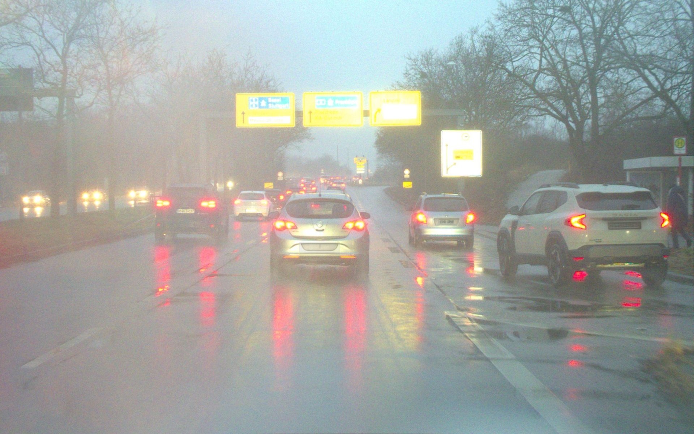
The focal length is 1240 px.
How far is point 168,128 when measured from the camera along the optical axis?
2849 inches

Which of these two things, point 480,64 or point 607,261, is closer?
point 607,261

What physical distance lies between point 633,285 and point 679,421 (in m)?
10.0

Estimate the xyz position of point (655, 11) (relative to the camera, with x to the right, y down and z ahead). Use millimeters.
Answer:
(9013, -5800, 35887)

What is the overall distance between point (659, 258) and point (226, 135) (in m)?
55.5

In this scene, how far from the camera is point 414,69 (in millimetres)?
72545

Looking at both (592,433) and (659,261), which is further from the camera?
(659,261)

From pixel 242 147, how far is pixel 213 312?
32.1ft

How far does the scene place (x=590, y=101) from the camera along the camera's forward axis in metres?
58.1

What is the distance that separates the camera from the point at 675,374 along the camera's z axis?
9976mm

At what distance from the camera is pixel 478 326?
72733 millimetres

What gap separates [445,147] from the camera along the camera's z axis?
2874 inches

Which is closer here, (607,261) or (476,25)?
(607,261)

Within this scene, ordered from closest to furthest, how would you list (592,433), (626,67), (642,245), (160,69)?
(592,433)
(642,245)
(626,67)
(160,69)

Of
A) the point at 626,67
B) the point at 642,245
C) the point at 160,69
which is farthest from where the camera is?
the point at 160,69

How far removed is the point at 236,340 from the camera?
239 feet

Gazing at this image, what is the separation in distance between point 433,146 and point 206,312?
16.5 m

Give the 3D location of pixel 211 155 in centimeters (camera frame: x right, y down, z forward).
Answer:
(-780, -333, 7261)

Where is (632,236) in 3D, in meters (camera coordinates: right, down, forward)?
(4.32, 0.36, 18.58)

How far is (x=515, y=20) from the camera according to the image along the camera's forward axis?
2832 inches

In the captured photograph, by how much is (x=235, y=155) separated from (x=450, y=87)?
13.2 metres

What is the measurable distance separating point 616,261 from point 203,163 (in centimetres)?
5550

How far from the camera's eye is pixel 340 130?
7286 centimetres
